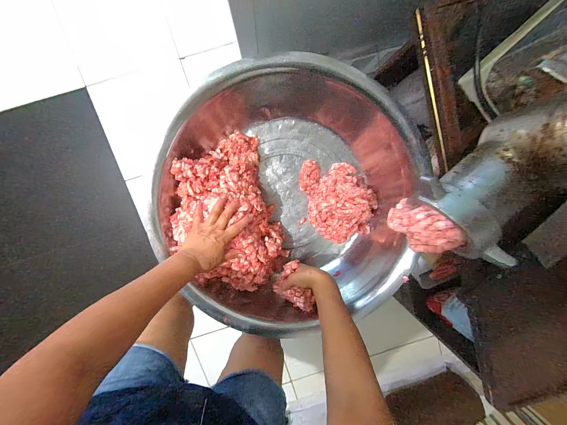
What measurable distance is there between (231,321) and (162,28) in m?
1.136

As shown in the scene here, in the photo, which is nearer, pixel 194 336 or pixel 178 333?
pixel 178 333

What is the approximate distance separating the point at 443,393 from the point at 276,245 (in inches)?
52.93

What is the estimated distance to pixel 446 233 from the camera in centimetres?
26.4

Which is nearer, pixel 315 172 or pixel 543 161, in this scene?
pixel 543 161

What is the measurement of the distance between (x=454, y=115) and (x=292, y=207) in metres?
0.408

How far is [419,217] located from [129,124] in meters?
1.171

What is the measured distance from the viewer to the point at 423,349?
4.435 ft

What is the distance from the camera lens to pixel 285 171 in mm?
658

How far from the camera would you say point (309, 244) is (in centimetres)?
69.5

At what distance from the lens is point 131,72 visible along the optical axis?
101.1cm

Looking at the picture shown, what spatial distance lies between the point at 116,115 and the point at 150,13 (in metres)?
0.427

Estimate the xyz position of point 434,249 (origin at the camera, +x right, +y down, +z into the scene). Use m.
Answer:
(0.179, 0.044, 0.288)

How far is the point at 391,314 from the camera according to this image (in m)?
1.503

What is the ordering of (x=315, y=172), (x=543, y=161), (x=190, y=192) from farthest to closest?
(x=315, y=172) > (x=190, y=192) > (x=543, y=161)

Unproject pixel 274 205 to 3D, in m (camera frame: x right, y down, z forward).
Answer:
(-0.025, -0.019, 0.675)

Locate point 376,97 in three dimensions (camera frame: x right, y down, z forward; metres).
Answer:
(0.184, -0.228, 0.481)

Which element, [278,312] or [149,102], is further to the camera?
[149,102]

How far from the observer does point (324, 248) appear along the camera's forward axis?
2.261 ft

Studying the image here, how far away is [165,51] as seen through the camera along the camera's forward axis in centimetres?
99.3

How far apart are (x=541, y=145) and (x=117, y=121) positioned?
126.0 cm

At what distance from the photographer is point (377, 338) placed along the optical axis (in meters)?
1.482

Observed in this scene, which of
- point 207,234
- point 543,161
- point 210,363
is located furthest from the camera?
point 210,363
